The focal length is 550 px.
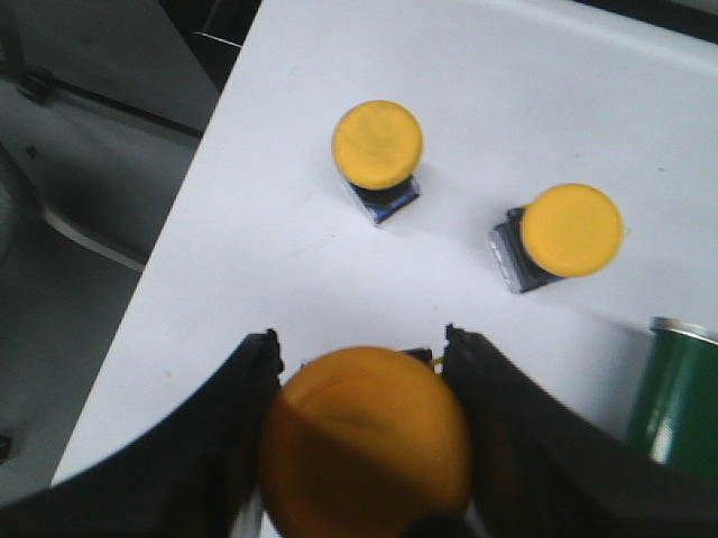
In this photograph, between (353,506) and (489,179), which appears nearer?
(353,506)

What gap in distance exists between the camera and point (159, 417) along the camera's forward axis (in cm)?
28.6

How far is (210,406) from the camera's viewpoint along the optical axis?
0.089 metres

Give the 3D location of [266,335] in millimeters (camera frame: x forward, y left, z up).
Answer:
(121, 21, -20)

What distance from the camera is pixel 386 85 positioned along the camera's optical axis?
30.9 centimetres

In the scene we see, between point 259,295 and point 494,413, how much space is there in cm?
21.4

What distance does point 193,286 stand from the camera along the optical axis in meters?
0.295

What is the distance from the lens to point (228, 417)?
3.36 inches

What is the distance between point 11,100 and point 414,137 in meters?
1.188

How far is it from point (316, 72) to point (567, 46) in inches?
5.50

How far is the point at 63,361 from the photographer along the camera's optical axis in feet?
3.396

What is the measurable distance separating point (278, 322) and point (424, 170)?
0.372 ft

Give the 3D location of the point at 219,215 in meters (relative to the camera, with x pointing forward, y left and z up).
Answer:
(0.301, 0.077, 0.015)

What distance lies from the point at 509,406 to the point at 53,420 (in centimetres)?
113.9

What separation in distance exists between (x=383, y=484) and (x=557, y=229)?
15.4cm

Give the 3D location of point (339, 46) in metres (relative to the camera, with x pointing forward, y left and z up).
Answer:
(0.314, 0.012, 0.112)

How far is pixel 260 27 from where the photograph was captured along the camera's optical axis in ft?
1.041

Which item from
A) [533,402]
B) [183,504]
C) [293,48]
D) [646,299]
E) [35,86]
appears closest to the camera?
[183,504]

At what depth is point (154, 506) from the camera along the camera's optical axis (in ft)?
0.202

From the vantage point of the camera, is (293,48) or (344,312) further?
(293,48)

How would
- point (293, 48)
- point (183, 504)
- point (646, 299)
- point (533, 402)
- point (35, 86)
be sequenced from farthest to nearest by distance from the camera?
point (35, 86) → point (293, 48) → point (646, 299) → point (533, 402) → point (183, 504)

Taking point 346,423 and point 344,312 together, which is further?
point 344,312

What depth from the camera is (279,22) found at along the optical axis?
31.7 centimetres
